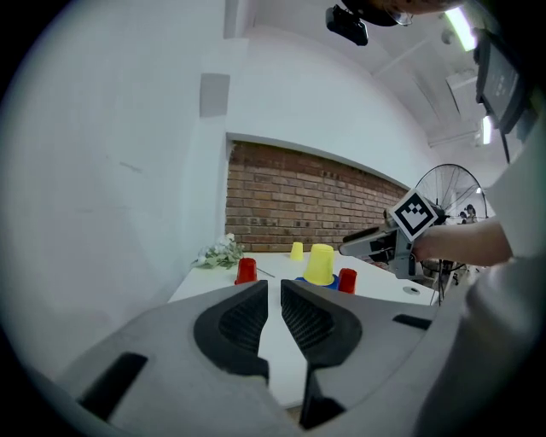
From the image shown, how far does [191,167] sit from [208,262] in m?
0.462

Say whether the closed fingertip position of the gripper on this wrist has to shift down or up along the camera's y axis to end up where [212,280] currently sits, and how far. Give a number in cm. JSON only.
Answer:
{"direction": "down", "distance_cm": 14.3}

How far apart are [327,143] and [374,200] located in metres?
0.836

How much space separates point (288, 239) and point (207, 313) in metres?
0.878

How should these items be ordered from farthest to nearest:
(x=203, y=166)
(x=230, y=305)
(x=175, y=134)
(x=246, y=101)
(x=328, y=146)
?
1. (x=328, y=146)
2. (x=246, y=101)
3. (x=203, y=166)
4. (x=175, y=134)
5. (x=230, y=305)

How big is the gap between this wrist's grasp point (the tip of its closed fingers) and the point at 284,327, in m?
0.196

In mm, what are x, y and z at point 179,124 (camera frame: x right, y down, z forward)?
(-361, -365, 367)

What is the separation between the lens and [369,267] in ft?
1.649

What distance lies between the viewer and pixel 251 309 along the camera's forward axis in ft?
0.258

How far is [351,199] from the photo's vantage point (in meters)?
1.053

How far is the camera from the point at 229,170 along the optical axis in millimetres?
791

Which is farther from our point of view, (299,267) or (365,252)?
(299,267)

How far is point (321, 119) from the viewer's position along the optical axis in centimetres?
75.9

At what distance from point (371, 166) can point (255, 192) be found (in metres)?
1.024

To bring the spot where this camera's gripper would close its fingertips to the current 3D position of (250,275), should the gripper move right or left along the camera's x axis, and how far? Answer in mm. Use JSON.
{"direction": "left", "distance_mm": 71}

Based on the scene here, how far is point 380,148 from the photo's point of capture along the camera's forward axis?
0.948m

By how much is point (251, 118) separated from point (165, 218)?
70.3 cm

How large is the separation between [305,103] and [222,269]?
1.123 metres

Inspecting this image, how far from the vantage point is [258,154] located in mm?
833

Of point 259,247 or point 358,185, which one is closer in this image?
point 259,247

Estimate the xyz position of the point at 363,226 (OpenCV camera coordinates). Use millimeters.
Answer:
(896, 86, 1109)

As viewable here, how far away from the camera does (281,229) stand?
89.9 cm

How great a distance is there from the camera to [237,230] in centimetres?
82.3

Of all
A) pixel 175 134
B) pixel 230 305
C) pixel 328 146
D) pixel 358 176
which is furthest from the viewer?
pixel 358 176

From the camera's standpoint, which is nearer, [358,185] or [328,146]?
[328,146]

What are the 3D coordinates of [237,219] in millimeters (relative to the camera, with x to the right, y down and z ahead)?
(-229, 12, 820)

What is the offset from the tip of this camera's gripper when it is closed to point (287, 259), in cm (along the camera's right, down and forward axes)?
(6.6, 14.7, 49.7)
